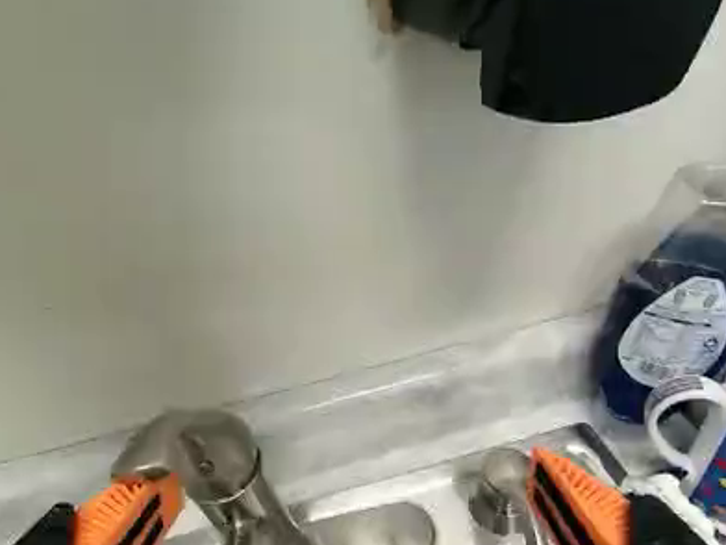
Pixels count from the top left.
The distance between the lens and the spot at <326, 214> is 294 millimeters.
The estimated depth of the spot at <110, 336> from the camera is 297 millimeters.
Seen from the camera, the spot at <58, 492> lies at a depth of 325 millimeters.
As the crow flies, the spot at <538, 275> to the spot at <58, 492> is 432 millimeters.
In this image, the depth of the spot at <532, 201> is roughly 332 millimeters.
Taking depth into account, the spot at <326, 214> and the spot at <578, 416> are 325 millimeters apart.
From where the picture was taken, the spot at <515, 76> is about 182 millimeters away.
